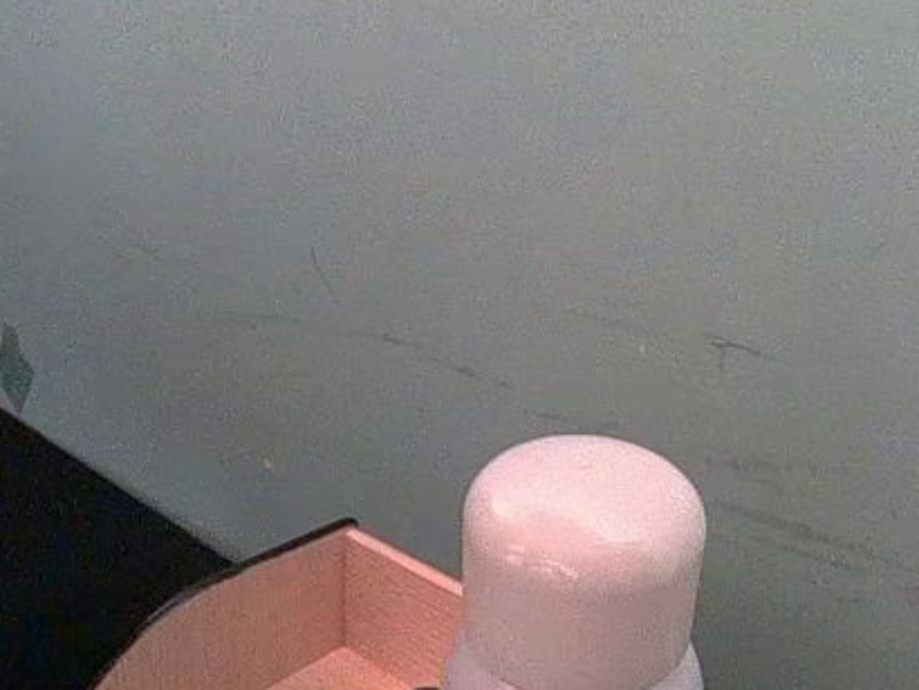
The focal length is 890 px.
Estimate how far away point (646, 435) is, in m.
0.34
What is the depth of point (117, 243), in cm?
56.2
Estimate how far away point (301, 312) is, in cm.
46.1
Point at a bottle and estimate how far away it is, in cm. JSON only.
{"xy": [572, 688], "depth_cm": 12.0}
